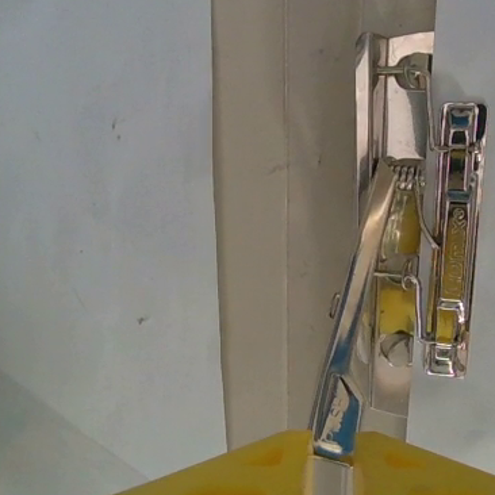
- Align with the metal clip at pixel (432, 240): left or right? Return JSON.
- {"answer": "right"}
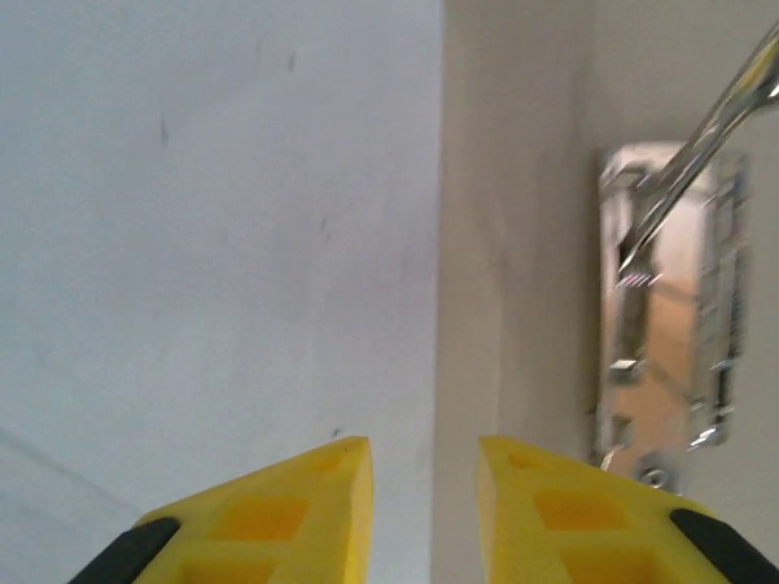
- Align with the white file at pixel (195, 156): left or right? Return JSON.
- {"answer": "left"}
